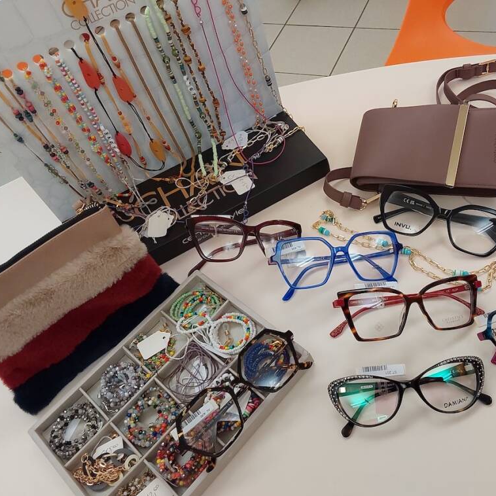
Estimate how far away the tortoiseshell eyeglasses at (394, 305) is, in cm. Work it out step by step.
Endpoints: (333, 305), (481, 285)
Physical size ~ 14.9 cm
Apparent size = sqrt((481 - 333)**2 + (305 - 285)**2) = 149 px
Focal length ~ 540 px
Depth = focal length * physical size / apparent size = 540 * 14.9 / 149 = 54.0 cm
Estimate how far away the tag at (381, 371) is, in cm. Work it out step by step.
Endpoints: (358, 372), (405, 370)
Physical size ~ 4.4 cm
Apparent size = sqrt((405 - 358)**2 + (372 - 370)**2) = 47 px
Depth = focal length * physical size / apparent size = 540 * 4.4 / 47 = 50.6 cm
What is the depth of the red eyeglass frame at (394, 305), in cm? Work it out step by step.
Endpoints: (333, 304), (481, 285)
Physical size ~ 14.9 cm
Apparent size = sqrt((481 - 333)**2 + (304 - 285)**2) = 149 px
Depth = focal length * physical size / apparent size = 540 * 14.9 / 149 = 54.0 cm
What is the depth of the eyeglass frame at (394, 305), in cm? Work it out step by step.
Endpoints: (333, 305), (481, 285)
Physical size ~ 14.9 cm
Apparent size = sqrt((481 - 333)**2 + (305 - 285)**2) = 149 px
Depth = focal length * physical size / apparent size = 540 * 14.9 / 149 = 54.0 cm
